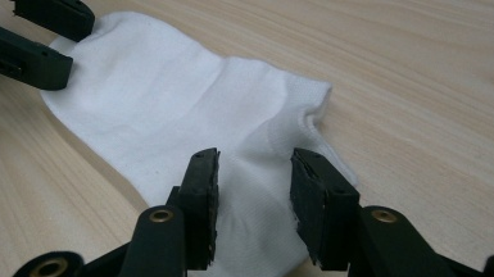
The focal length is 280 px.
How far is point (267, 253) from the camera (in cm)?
8.7
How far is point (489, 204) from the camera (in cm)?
10.3
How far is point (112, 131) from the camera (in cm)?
13.1
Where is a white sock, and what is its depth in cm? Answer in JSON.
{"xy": [162, 100], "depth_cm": 13.5}
